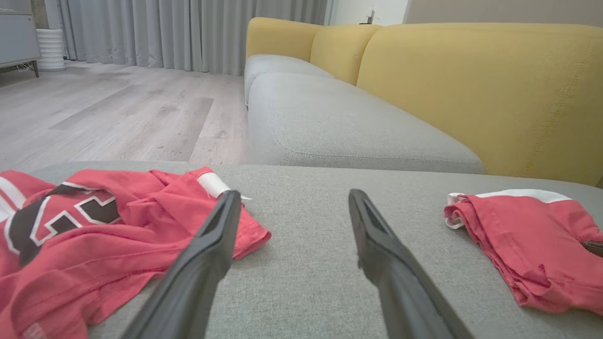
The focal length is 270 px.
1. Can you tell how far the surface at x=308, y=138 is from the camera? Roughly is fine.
61cm.
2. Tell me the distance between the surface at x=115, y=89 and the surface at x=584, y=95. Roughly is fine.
263cm.
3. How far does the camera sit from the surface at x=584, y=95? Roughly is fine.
57cm.
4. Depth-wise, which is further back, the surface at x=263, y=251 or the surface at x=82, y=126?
The surface at x=82, y=126.
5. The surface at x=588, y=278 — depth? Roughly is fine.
20cm.
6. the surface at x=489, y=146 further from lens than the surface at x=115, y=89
Nope.
